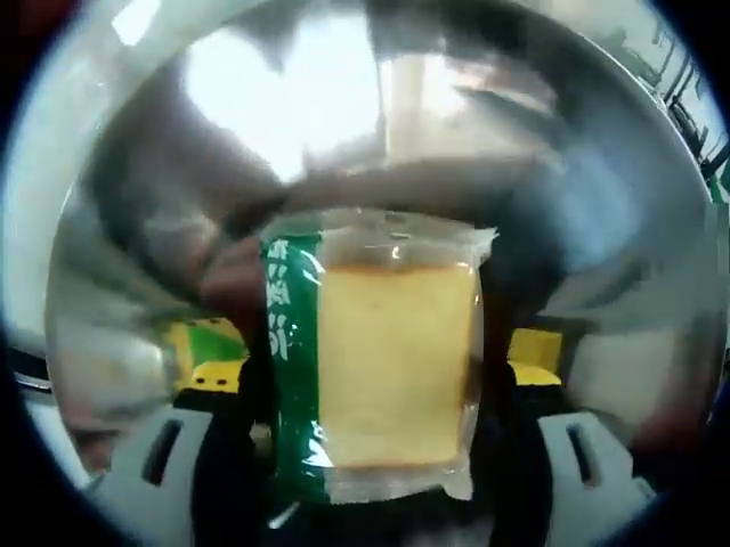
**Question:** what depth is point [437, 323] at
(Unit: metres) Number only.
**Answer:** 0.092

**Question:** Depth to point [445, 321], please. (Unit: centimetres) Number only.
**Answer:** 9.2

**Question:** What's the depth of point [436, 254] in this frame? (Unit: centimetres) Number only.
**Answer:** 9.8

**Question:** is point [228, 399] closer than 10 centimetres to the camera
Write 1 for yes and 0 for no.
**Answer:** 1

